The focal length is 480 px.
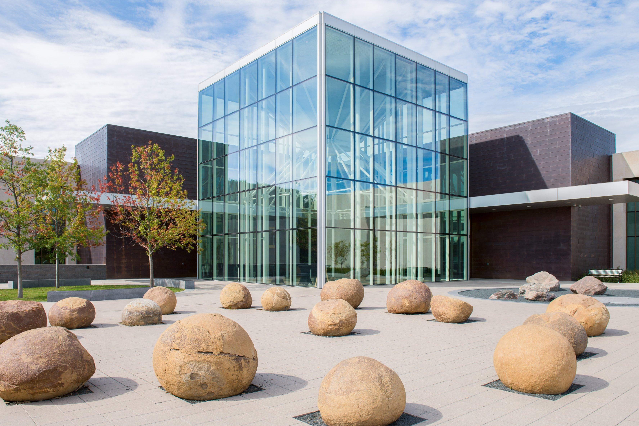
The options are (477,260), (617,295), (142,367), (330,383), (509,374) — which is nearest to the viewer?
(330,383)

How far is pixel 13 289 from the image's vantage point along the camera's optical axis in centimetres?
2291

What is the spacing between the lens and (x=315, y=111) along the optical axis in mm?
24097

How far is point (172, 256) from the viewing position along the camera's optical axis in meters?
35.2

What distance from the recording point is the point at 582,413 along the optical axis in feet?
18.4

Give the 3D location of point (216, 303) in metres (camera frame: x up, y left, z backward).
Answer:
(-3.34, 3.80, -17.61)

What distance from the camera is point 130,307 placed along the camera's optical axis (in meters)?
12.5

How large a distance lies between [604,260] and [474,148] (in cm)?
1209

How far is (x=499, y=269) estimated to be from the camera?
34746 mm

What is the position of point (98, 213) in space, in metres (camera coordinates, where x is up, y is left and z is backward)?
(-0.04, 12.77, -27.64)

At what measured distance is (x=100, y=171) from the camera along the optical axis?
33158 mm

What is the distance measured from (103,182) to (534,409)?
89.3ft

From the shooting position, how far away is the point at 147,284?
27.3 meters

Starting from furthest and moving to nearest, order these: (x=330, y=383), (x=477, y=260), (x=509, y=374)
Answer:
(x=477, y=260) > (x=509, y=374) > (x=330, y=383)

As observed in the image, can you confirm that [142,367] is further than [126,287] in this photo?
No

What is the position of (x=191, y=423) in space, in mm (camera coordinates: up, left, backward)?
(-2286, 1386, -5179)

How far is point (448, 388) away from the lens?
6644 millimetres

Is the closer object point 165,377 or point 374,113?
point 165,377

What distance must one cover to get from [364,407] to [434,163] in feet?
84.9

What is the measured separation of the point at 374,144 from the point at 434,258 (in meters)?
8.20

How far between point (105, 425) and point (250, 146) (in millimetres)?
24290

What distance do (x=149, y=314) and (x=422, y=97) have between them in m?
21.8

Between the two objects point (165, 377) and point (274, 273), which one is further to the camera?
point (274, 273)
